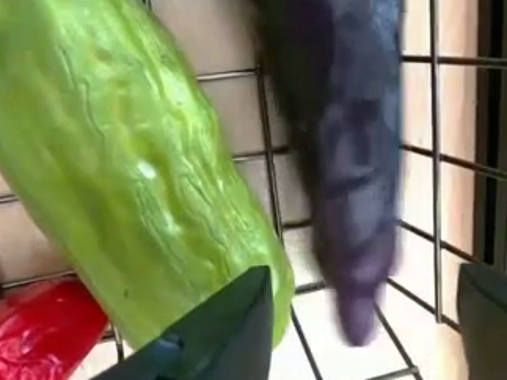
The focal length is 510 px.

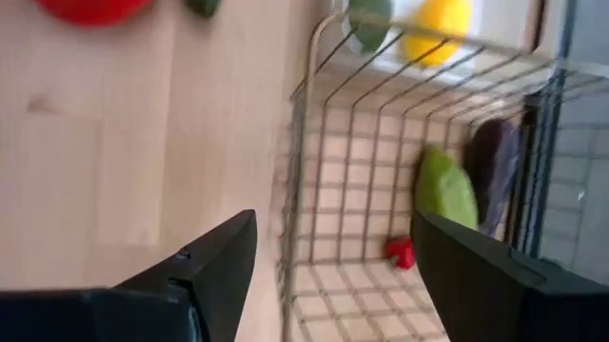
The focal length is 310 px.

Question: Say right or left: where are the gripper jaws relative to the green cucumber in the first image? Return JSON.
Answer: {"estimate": "right"}

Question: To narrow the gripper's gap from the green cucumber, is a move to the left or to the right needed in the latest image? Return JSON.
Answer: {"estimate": "right"}

